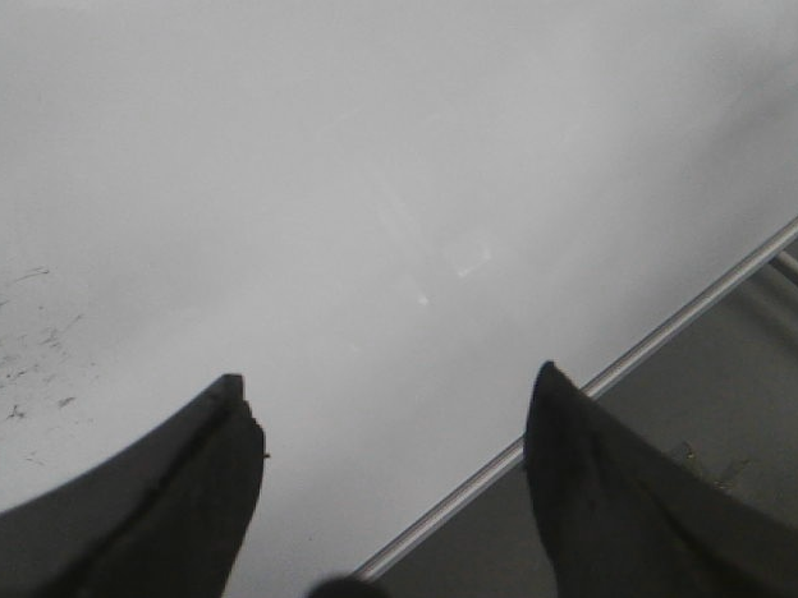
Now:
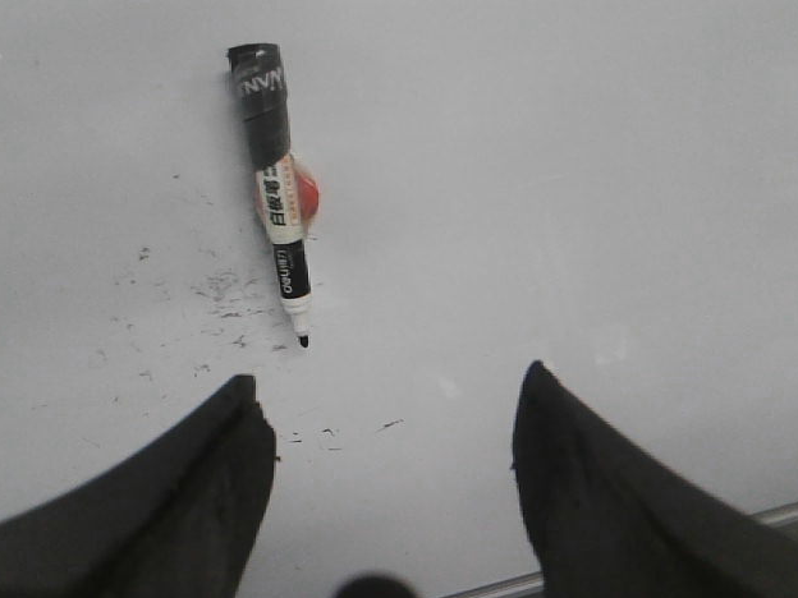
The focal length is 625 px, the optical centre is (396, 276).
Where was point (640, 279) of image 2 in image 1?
[413, 191]
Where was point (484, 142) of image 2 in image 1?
[188, 107]
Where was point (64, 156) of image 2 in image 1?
out of view
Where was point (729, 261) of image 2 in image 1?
[488, 143]
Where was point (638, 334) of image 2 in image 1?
[435, 243]
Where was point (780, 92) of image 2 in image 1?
out of view
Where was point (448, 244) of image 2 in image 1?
[201, 226]
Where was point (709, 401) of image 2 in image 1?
[526, 280]
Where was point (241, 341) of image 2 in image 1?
[15, 414]
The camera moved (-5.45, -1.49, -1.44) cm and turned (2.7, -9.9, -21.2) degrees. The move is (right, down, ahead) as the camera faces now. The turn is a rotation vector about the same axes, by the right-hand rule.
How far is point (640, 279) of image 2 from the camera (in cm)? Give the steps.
Match in image 1: (413, 191)
Lens distortion: small
With the camera's turn undone = (413, 191) rotated by (-2.7, 9.9, 21.2) degrees = (545, 251)
Disparity in x = 545 - 640 = -95 px
Pixels from centre = 545 - 396 = 149 px
Depth = (focal length × move right - pixels from centre × move ahead) / disparity = (625 × (-5.45) - 149 × (-1.44)) / (-95) = (-3406.25 - (-214.56)) / (-95) = -3191.69 / (-95) = 33.6 cm
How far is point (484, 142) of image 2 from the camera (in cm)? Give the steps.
Match in image 1: (188, 107)
Lens distortion: small
With the camera's turn undone = (188, 107) rotated by (-2.7, 9.9, 21.2) degrees = (368, 101)
Disparity in x = 368 - 484 = -116 px
Pixels from centre = 368 - 396 = -28 px
Depth = (focal length × move right - pixels from centre × move ahead) / disparity = (625 × (-5.45) - (-28) × (-1.44)) / (-116) = (-3406.25 - 40.32) / (-116) = -3446.57 / (-116) = 29.7 cm
